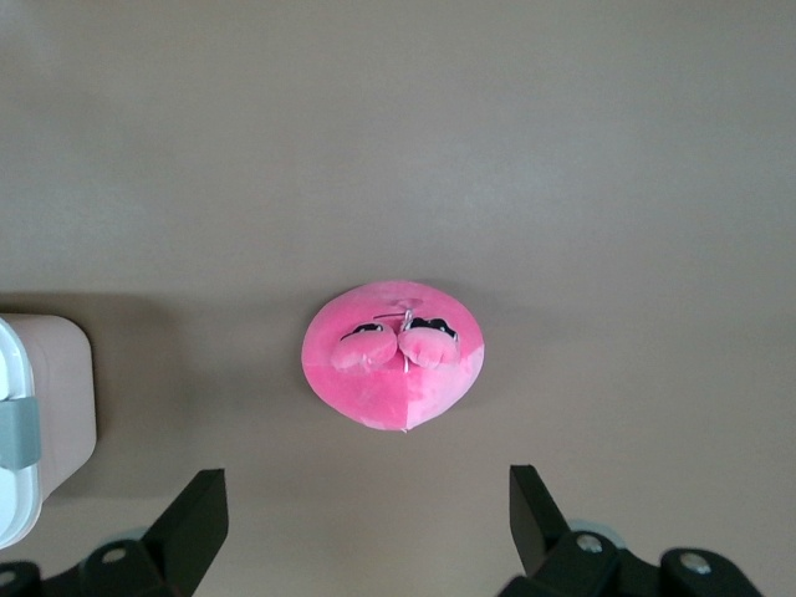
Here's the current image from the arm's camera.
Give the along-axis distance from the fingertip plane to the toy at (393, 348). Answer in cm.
Something like 24.5 centimetres.
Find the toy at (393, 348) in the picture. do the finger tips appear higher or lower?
The finger tips are lower in the picture.
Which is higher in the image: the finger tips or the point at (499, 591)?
The finger tips are higher in the image.
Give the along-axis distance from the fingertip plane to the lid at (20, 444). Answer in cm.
Something like 26.8 centimetres.
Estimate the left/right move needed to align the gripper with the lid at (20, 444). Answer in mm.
I'd say 337 millimetres left.
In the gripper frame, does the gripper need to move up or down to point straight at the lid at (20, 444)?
Move the gripper down.
